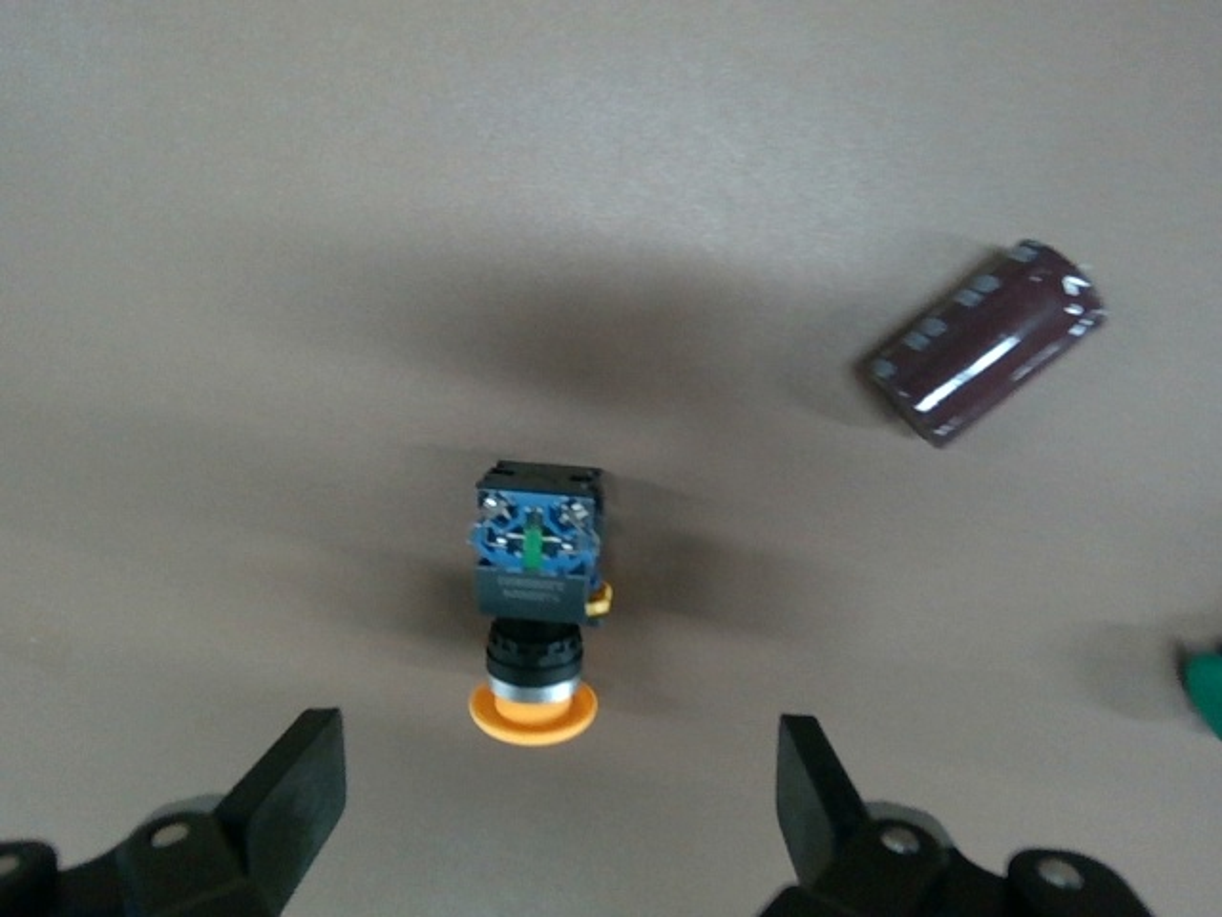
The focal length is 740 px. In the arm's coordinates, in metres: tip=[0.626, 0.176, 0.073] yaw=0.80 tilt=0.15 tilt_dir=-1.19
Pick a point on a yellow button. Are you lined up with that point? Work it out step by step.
Yellow button: pixel (533, 595)
Spot straight below the gripper: (586, 629)
Gap right in the image ~ -0.015 m
Gap up in the image ~ 0.011 m
Image right, in the arm's axes = (cos(yaw), sin(yaw)) = (cos(0.80), sin(0.80)) = (0.697, 0.717)
Image up, in the arm's axes = (-sin(yaw), cos(yaw)) = (-0.717, 0.697)
Move = gap right * image right + gap up * image up = -0.015 * (0.697, 0.717) + 0.011 * (-0.717, 0.697) = (-0.018, -0.003) m
New position = tip + move = (0.626, 0.176) + (-0.018, -0.003) = (0.608, 0.173) m
Length of the move = sqrt((-0.018)**2 + (-0.003)**2) = 0.018 m
Lined up (within 0.02 m)? 0.018 < 0.02, so yes
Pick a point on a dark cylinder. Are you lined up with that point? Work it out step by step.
Dark cylinder: pixel (984, 342)
Spot straight below the gripper: (586, 629)
Gap right in the image ~ 0.102 m
Gap up in the image ~ 0.080 m
Image right, in the arm's axes = (cos(yaw), sin(yaw)) = (cos(0.80), sin(0.80)) = (0.697, 0.717)
Image up, in the arm's axes = (-sin(yaw), cos(yaw)) = (-0.717, 0.697)
Move = gap right * image right + gap up * image up = 0.102 * (0.697, 0.717) + 0.080 * (-0.717, 0.697) = (0.014, 0.129) m
New position = tip + move = (0.626, 0.176) + (0.014, 0.129) = (0.640, 0.305) m
Length of the move = sqrt(0.014**2 + 0.129**2) = 0.130 m
Lined up (within 0.02 m)? 0.130 >= 0.02, so no
